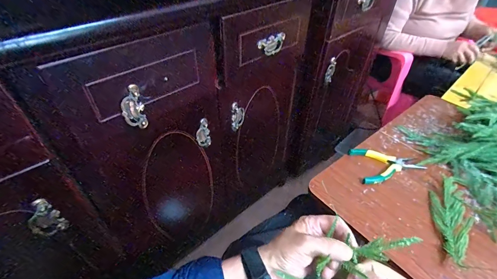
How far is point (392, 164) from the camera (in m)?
0.57
